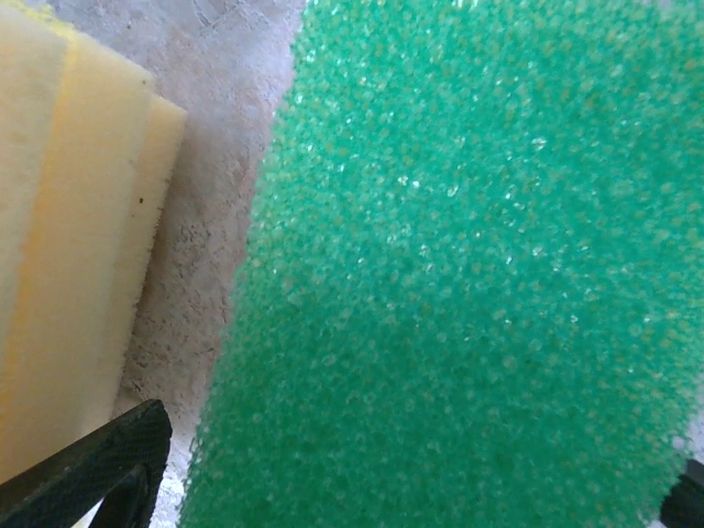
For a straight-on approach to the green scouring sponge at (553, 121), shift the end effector 1.6 in to the right and 2.4 in up.
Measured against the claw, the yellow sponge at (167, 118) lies left.
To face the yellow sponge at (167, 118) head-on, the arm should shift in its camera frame up.
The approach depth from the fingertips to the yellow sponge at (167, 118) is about 1.5 in.
